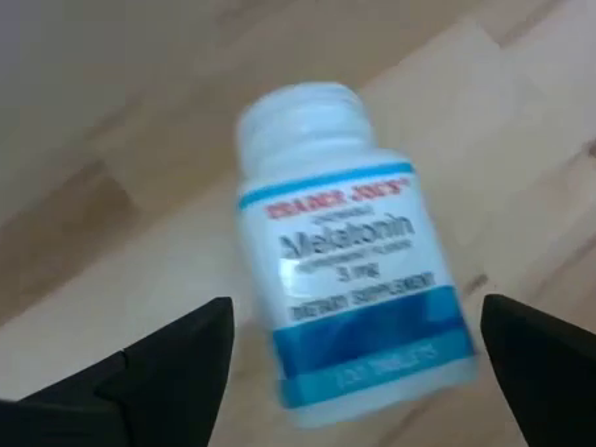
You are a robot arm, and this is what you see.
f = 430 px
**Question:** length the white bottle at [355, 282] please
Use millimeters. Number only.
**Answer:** 84

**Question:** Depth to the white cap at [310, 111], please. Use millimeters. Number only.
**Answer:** 115

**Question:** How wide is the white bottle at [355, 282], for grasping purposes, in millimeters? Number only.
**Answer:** 47

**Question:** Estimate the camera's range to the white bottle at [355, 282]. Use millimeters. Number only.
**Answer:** 101

